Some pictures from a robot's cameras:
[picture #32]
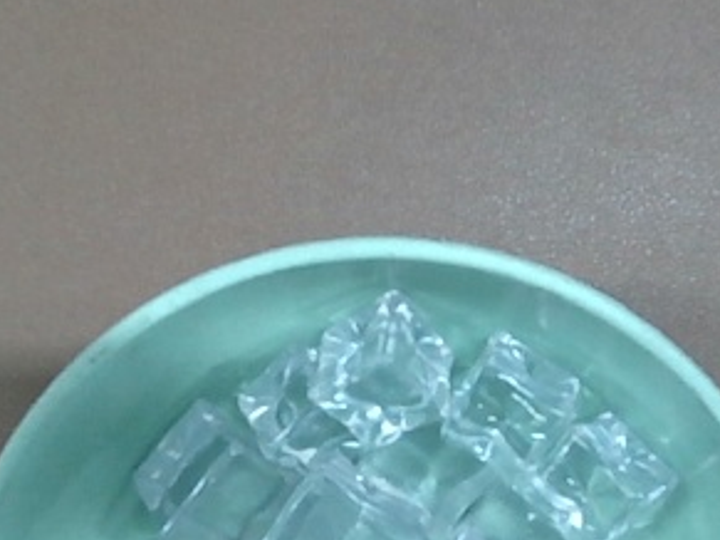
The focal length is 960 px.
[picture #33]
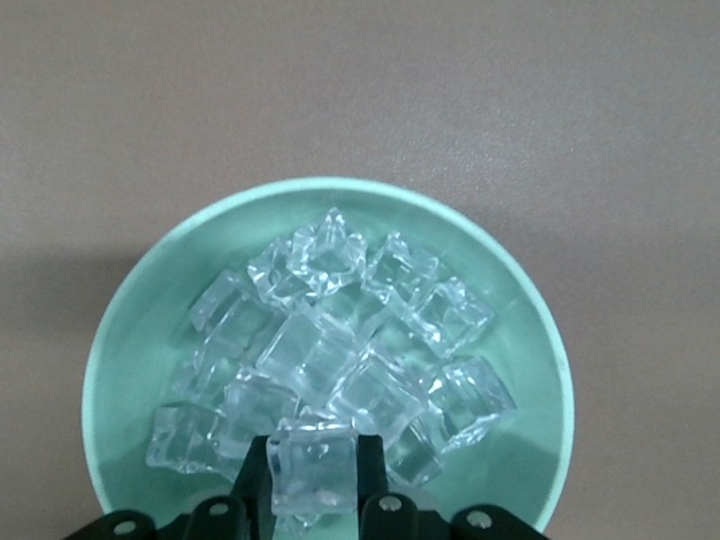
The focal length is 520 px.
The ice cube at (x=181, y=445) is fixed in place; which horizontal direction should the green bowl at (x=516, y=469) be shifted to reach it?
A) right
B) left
B)
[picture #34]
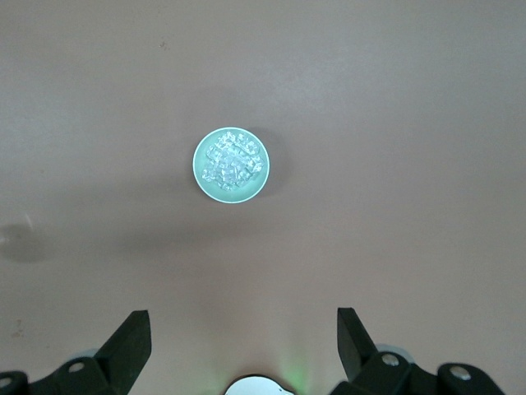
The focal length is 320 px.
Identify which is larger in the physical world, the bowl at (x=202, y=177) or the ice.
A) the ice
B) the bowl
B)
